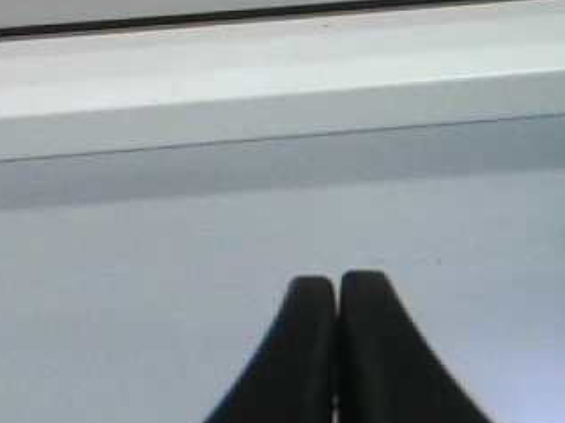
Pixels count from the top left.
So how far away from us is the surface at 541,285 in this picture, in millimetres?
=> I'd say 398 millimetres.
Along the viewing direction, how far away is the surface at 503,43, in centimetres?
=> The camera is 34.8 centimetres from the surface at 503,43.
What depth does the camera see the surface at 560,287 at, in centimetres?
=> Maybe 39.8 centimetres.
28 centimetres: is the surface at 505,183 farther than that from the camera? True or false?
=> true
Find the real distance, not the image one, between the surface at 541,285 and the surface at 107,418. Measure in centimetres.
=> Straight line: 21.3 centimetres.
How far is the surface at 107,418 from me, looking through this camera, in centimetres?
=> Looks like 43.8 centimetres.
